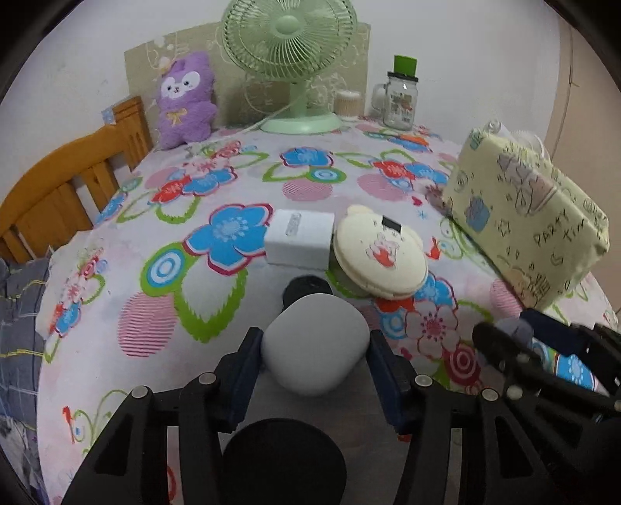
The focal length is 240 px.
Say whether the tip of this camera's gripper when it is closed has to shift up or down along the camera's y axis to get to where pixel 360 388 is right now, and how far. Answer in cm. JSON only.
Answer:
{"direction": "down", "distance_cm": 2.9}

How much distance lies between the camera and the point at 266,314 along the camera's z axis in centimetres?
14.7

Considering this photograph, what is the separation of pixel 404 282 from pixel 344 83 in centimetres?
57.8

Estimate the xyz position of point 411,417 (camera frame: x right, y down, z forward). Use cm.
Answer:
(3.2, 4.7, 6.2)

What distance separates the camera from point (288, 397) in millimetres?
114

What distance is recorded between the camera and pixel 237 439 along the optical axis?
0.08 meters

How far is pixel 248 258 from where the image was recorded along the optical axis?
17.8 centimetres

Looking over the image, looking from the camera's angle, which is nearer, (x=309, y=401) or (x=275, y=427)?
(x=275, y=427)

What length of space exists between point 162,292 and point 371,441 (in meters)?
0.17

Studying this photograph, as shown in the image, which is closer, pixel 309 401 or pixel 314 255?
pixel 309 401

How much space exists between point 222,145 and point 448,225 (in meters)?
0.38

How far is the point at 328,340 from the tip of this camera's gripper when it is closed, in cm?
2.5

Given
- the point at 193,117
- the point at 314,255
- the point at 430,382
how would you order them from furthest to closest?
the point at 193,117 → the point at 314,255 → the point at 430,382

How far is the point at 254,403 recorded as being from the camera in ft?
0.36

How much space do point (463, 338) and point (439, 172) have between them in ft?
0.90

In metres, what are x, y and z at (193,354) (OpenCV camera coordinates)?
(-0.073, 0.050, 0.126)

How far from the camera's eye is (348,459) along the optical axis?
0.09 m

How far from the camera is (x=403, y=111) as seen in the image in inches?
16.42

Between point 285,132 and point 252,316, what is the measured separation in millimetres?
378

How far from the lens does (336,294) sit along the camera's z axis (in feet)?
0.52

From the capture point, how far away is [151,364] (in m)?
0.12

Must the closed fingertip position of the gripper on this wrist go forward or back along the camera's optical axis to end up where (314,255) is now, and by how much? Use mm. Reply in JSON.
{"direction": "forward", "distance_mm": 31}

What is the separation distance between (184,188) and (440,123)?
76.8 centimetres

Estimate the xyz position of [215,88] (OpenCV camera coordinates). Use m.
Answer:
(-0.226, -0.422, 0.397)

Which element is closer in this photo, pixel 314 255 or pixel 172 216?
pixel 314 255

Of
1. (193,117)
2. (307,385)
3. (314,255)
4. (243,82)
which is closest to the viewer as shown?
(307,385)

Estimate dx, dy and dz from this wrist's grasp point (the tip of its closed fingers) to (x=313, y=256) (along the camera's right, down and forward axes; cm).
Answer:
(0.1, -4.5, 3.2)
